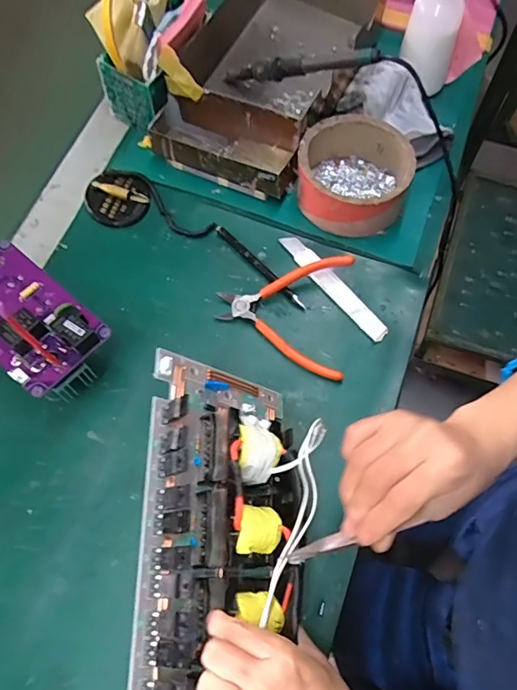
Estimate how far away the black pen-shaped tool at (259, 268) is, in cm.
50.0
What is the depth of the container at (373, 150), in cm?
51.3
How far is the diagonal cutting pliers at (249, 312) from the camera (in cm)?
47.4
